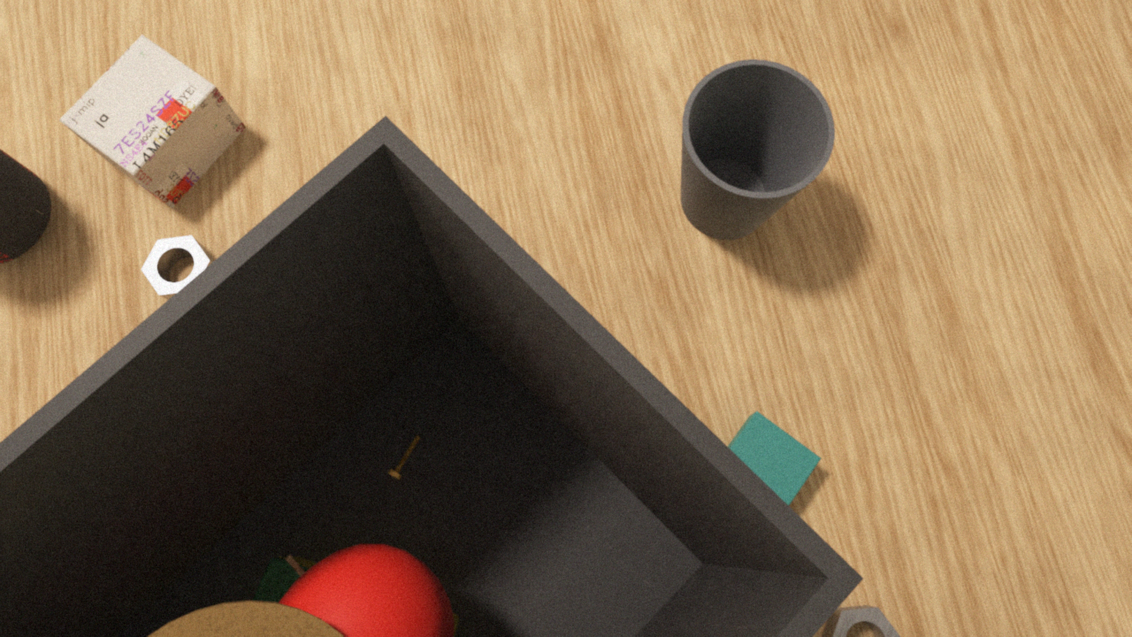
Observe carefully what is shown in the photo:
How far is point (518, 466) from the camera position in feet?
1.515

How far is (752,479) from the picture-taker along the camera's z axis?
0.810 feet

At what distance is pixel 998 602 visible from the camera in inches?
17.68

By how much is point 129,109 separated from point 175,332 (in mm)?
261

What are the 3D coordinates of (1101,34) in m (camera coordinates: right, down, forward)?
(0.334, -0.177, 0.536)

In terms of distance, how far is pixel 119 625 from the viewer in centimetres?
42.9

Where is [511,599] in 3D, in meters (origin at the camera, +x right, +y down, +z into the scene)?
(-0.028, 0.145, 0.444)

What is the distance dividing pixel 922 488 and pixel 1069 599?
0.298ft

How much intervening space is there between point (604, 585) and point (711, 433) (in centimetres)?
22.4

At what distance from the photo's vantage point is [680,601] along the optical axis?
0.412 meters

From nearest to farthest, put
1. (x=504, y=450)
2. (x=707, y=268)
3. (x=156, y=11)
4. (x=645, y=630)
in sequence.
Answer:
(x=645, y=630)
(x=504, y=450)
(x=707, y=268)
(x=156, y=11)

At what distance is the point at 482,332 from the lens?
0.445m

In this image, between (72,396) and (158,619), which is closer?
(72,396)

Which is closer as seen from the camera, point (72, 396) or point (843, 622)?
point (72, 396)

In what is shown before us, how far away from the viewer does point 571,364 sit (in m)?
0.308

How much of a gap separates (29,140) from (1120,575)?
0.660 meters

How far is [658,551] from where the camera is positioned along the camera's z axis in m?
0.451
